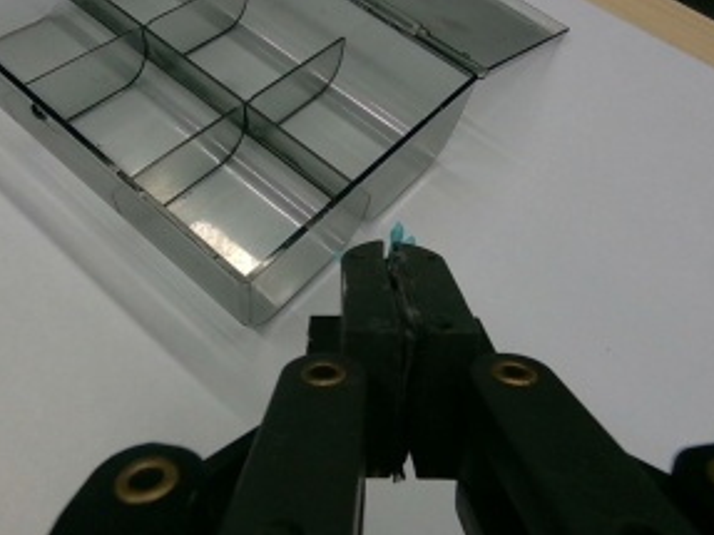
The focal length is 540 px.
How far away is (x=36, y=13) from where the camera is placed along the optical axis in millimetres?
242

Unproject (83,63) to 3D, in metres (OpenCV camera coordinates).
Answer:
(-0.105, -0.078, 0.201)

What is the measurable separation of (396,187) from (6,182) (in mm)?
147

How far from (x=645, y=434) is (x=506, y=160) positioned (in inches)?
4.86

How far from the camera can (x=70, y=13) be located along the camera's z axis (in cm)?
24.4

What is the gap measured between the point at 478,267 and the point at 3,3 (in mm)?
247

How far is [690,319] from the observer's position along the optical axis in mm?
217

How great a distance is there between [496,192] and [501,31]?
4.44 inches

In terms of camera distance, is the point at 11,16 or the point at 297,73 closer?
the point at 297,73

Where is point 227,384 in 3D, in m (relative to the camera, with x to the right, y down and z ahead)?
(-0.042, 0.038, 0.174)

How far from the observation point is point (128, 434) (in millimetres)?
162

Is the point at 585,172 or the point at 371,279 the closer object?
the point at 371,279

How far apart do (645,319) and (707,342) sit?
2.5 cm

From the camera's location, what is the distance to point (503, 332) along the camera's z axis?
20.1 cm

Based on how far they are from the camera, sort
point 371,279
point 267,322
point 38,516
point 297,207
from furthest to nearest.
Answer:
point 297,207, point 267,322, point 38,516, point 371,279

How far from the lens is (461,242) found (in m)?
0.218

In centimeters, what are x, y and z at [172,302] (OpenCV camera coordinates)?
(-6.4, 1.2, 18.6)

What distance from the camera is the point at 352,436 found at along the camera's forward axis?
0.061 meters

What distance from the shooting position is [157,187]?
20.4cm

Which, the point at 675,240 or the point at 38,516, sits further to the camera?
the point at 675,240

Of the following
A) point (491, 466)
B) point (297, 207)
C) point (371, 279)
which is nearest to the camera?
point (491, 466)

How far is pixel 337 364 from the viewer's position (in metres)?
0.074

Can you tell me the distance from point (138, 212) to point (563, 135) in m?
0.196
